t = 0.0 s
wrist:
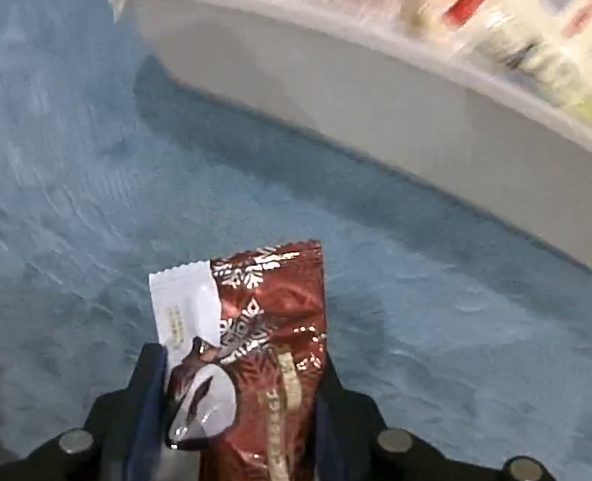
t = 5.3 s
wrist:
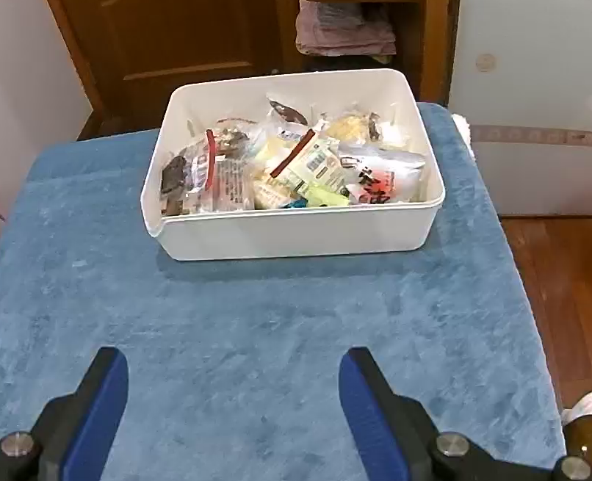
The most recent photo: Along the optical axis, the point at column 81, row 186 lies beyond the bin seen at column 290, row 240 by 12.9 cm.
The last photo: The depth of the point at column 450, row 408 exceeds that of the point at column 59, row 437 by 29.6 cm.
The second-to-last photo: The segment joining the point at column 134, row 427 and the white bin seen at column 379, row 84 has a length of 10.6 cm.
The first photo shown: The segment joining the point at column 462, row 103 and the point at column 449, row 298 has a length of 8.6 cm.
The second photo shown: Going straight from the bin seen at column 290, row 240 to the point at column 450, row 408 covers 23.0 cm.
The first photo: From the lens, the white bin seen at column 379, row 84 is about 12.1 cm away.
